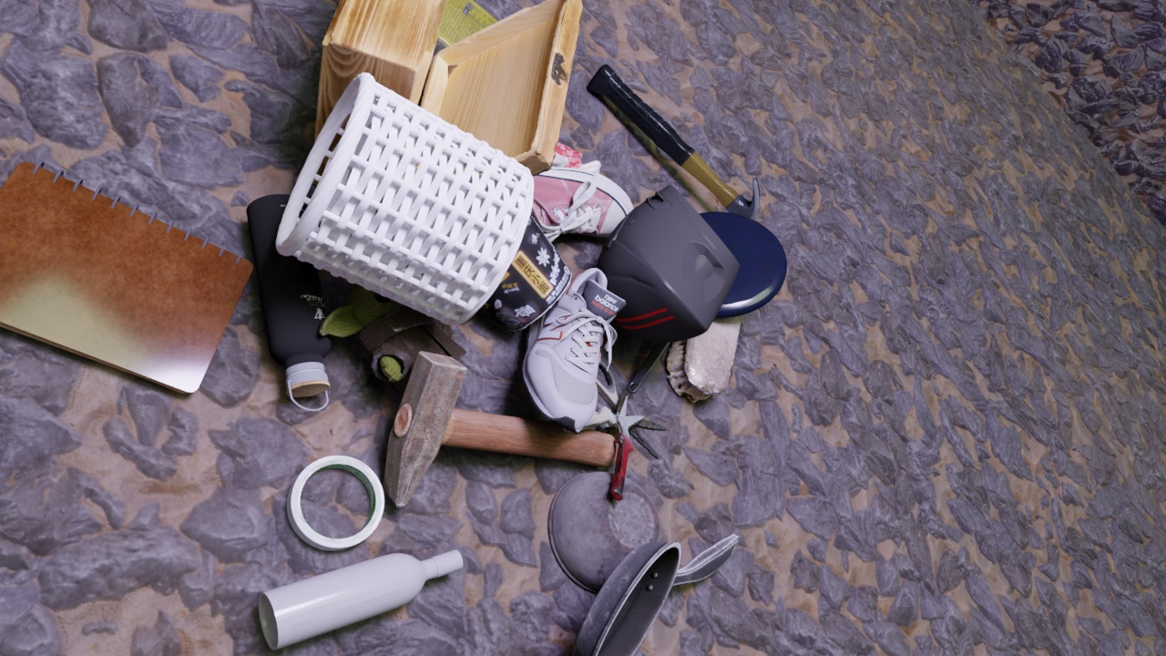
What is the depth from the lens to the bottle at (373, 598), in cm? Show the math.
Edges: (260, 624), (462, 557)
True span across the line of sight ≈ 20.5 cm
Span in the image = √((462 - 260)² + (624 - 557)²) = 213 px
Focal length ≈ 840 px
Depth = focal length · true span / span in the image = 840 · 20.5 / 213 = 80.8 cm
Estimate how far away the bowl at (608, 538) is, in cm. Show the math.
Edges: (557, 563), (641, 488)
True span across the line of sight ≈ 13.2 cm
Span in the image = √((641 - 557)² + (563 - 488)²) = 113 px
Depth = focal length · true span / span in the image = 840 · 13.2 / 113 = 98.1 cm
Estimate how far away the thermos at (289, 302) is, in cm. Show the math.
Edges: (273, 194), (310, 412)
True span across the line of sight ≈ 23.0 cm
Span in the image = √((310 - 273)² + (412 - 194)²) = 221 px
Depth = focal length · true span / span in the image = 840 · 23.0 / 221 = 87.4 cm
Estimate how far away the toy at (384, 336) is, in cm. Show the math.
Edges: (325, 291), (465, 353)
True span across the line of sight ≈ 16.7 cm
Span in the image = √((465 - 325)² + (353 - 291)²) = 153 px
Depth = focal length · true span / span in the image = 840 · 16.7 / 153 = 91.7 cm
